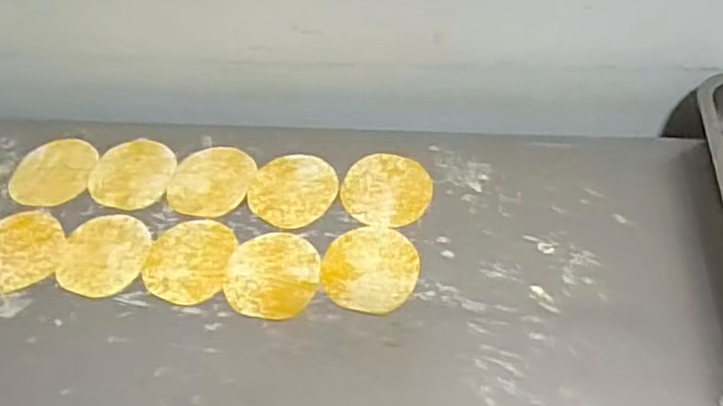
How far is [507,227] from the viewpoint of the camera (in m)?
0.60

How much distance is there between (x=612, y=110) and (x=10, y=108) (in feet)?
2.01

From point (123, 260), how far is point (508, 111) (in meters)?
0.39

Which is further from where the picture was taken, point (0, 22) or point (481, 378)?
point (0, 22)

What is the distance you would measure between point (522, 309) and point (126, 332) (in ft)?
1.06

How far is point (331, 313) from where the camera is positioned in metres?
0.56

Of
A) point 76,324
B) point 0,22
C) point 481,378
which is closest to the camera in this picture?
point 481,378

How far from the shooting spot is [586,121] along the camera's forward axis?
662 millimetres

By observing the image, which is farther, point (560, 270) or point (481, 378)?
point (560, 270)

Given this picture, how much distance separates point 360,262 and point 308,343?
85 mm

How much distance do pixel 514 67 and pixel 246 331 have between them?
13.79 inches

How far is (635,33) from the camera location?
0.62 meters

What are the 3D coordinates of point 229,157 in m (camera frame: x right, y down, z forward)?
(-0.129, -0.045, 0.671)

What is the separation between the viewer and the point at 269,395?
1.706ft

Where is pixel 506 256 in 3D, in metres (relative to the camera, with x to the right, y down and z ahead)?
(0.124, 0.046, 0.585)

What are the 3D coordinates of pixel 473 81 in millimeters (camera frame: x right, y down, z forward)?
(108, -118, 666)

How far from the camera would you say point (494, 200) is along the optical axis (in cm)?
62.7

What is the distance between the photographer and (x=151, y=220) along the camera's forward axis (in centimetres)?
62.9

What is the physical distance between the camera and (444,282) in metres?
0.57

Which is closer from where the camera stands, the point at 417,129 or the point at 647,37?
the point at 647,37

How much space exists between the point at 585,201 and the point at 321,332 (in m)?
0.27

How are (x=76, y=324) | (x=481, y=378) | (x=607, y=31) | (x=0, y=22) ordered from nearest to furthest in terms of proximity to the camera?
(x=481, y=378), (x=76, y=324), (x=607, y=31), (x=0, y=22)

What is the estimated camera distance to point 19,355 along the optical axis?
0.55 metres
